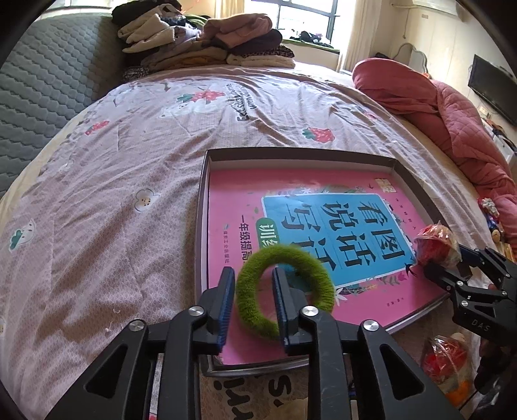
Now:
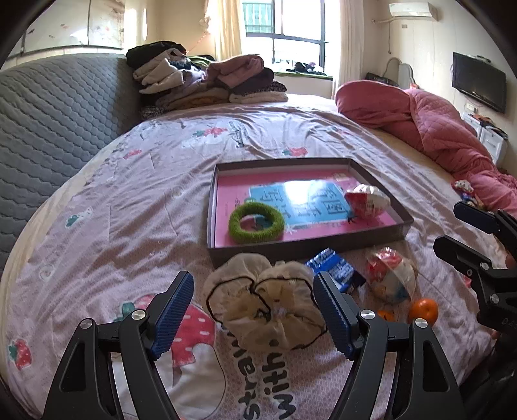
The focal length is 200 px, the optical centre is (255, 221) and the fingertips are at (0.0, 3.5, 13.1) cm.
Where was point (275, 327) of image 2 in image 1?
out of view
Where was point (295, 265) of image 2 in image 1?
out of view
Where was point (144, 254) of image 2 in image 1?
[99, 326]
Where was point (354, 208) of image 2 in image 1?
[425, 257]
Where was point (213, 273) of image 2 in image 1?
out of view
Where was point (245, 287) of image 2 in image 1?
out of view
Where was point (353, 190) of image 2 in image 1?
[427, 230]
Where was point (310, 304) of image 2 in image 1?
out of view
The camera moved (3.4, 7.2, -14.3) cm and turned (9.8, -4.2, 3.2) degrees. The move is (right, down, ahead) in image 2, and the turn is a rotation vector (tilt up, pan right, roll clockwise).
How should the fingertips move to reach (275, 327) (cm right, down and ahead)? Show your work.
In image 1: out of view, so can't triangulate
Depth by eye: about 14.7 cm
Right of the camera: about 1.6 cm
Down from the camera: about 8.6 cm
Offset = (right, down, depth) - fingertips = (1.6, 8.6, 14.7) - (0.0, 3.5, 13.1) = (1.6, 5.1, 1.6) cm
Between the fingers? no
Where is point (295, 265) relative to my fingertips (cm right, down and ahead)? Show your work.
In image 1: out of view, so can't triangulate
Depth by eye: about 17.2 cm
Right of the camera = (x - centre x) * depth / focal length = (295 - 255) * 17.2 / 200 = 3.4 cm
Down from the camera = (y - centre y) * depth / focal length = (265 - 221) * 17.2 / 200 = 3.8 cm
Offset = (right, down, depth) - fingertips = (3.4, 3.8, 17.2) - (0.0, 3.5, 13.1) = (3.4, 0.3, 4.1) cm
Between the fingers? no
